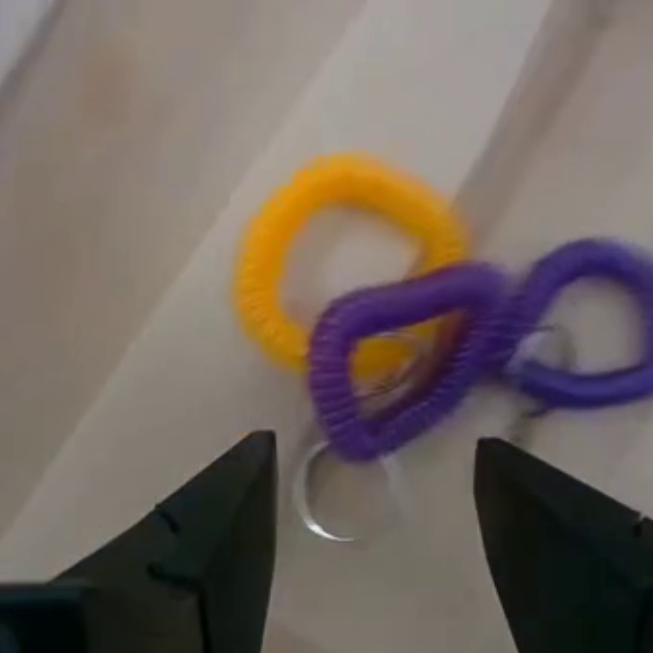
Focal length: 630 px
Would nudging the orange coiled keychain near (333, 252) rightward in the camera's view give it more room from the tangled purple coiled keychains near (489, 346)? no
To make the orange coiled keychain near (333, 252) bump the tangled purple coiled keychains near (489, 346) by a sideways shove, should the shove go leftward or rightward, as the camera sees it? rightward
